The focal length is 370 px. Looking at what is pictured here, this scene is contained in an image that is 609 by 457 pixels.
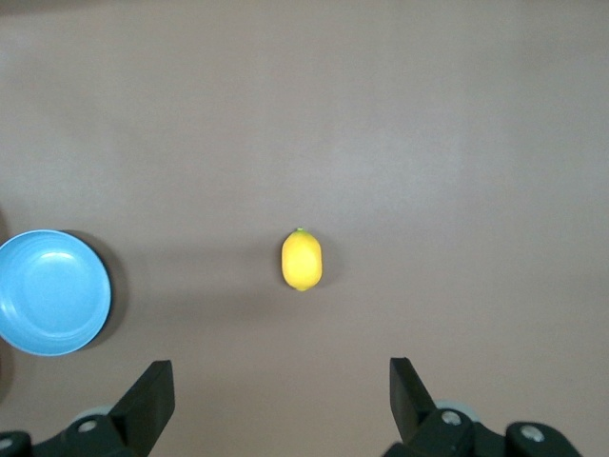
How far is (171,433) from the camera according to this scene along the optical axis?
1.980 feet

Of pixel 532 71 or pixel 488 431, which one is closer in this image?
pixel 488 431

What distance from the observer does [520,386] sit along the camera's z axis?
584mm

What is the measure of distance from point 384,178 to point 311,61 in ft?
0.69

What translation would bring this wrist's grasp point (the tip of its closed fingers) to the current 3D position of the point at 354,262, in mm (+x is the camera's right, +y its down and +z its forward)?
(85, -9, 412)

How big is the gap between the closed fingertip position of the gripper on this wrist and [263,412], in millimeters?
498

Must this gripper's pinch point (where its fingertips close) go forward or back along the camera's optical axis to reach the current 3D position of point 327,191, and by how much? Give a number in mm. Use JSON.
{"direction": "forward", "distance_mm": 405}

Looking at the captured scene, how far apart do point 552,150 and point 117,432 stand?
2.125 feet

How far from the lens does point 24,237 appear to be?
564 mm

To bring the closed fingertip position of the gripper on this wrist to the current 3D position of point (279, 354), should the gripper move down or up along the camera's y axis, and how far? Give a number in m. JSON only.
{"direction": "down", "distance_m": 0.140}

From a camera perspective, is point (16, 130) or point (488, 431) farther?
point (16, 130)

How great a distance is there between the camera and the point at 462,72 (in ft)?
1.81

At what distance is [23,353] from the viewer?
599 mm

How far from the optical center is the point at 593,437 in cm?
58.7

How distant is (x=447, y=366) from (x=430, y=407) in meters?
0.53

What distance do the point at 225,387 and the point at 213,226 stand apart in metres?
0.26

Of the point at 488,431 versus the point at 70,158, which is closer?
the point at 488,431

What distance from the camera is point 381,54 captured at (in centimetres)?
55.2

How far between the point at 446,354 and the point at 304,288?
0.842 ft

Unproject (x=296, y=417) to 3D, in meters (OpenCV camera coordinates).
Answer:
(-0.017, 0.305, 0.596)

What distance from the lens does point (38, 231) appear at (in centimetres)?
56.3

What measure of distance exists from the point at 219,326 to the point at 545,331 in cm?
51.8

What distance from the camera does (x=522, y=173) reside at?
0.56m

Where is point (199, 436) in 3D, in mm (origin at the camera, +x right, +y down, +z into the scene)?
(-177, 341, 603)

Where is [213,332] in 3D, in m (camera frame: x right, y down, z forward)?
(-0.150, 0.165, 0.590)
